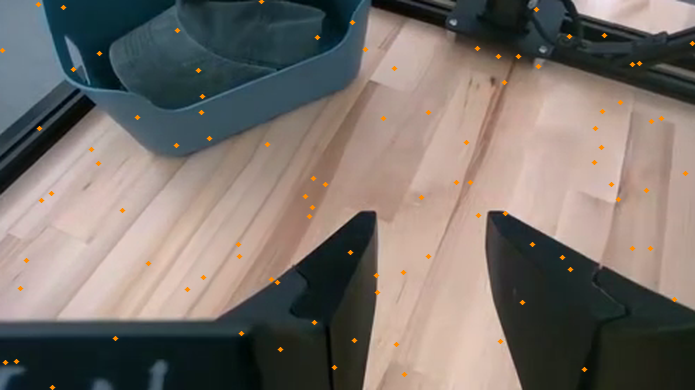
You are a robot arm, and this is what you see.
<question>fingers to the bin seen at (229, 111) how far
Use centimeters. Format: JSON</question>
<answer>{"answer_cm": 34.5}</answer>
